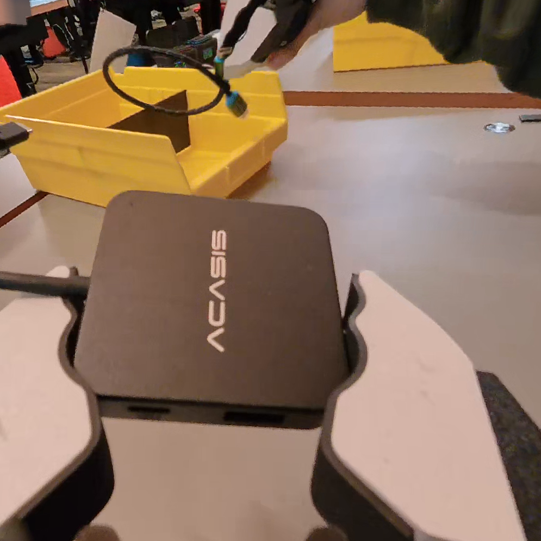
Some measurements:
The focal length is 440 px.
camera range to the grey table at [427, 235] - 43 centimetres.
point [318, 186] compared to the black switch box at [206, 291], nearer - The black switch box at [206, 291].
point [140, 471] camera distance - 24 centimetres.
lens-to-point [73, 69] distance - 450 centimetres.
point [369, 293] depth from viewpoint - 11 centimetres.
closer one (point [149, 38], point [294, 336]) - Point [294, 336].
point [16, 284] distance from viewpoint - 10 centimetres.
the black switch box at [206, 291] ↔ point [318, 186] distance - 44 centimetres.
